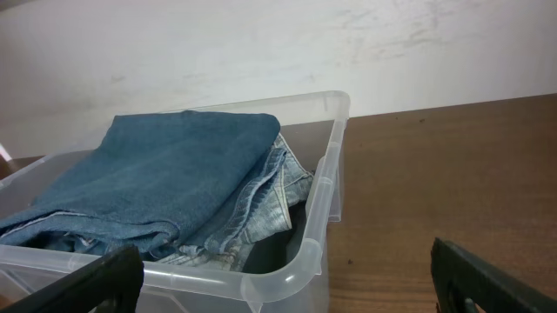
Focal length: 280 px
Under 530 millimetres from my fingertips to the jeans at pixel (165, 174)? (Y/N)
Y
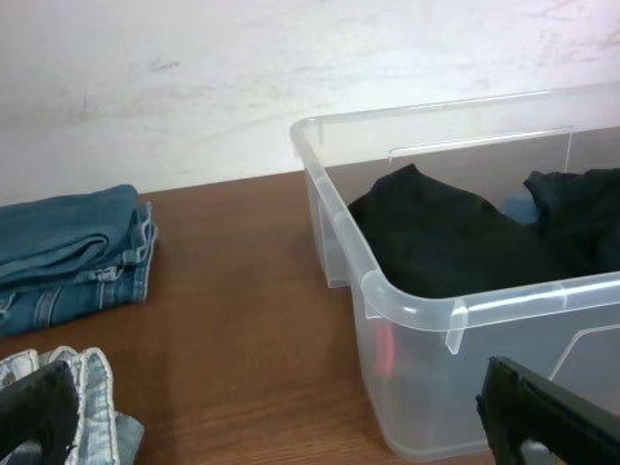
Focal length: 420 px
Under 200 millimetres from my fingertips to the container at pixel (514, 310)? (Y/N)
Y
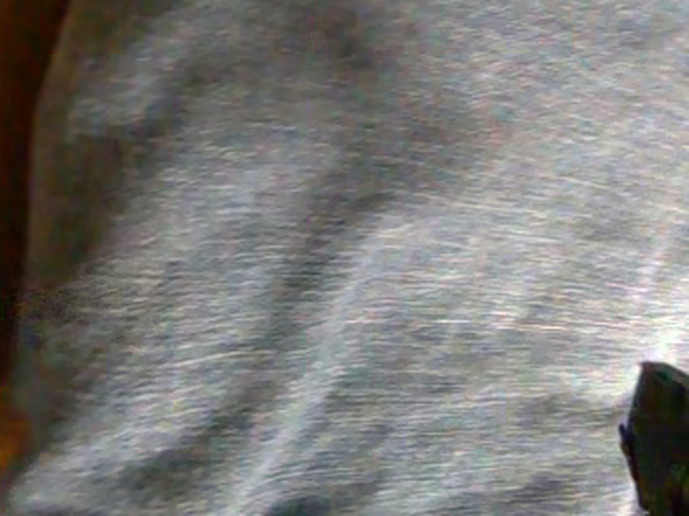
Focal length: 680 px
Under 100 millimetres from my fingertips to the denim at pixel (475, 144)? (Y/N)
Y
